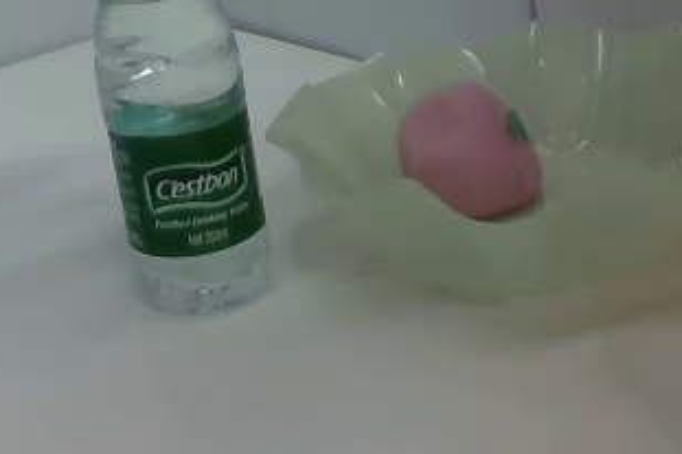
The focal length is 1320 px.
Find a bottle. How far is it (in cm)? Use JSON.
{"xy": [167, 47], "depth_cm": 52.1}
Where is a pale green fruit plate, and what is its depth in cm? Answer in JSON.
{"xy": [606, 101], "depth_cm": 64.1}
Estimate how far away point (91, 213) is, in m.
0.68
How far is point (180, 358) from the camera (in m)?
0.52
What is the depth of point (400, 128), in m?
0.61
